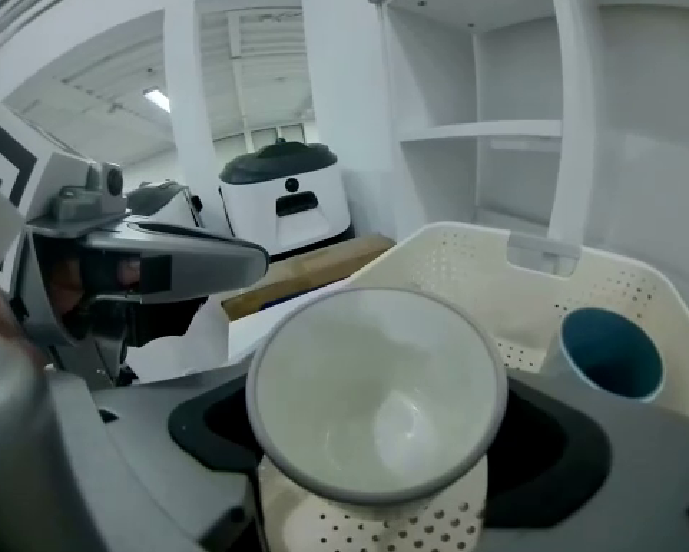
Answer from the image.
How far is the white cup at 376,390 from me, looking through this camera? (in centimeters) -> 10.3 cm or so.
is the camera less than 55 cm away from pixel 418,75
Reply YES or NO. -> YES
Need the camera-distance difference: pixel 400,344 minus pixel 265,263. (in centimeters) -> -4.2 cm, approximately.
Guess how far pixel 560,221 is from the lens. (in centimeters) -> Somewhere near 14.1 cm.
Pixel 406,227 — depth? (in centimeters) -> 40.6 cm from the camera.
